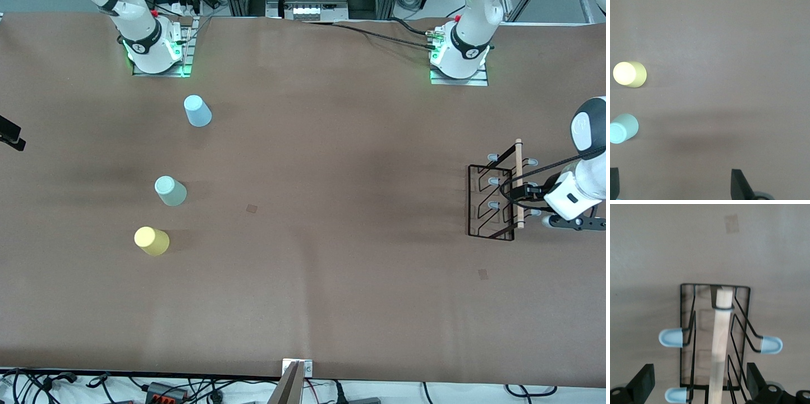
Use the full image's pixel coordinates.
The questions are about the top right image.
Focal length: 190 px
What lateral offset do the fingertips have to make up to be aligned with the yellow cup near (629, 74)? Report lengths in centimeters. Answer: left: 13.4 centimeters
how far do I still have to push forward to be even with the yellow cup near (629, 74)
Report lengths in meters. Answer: 0.315 meters
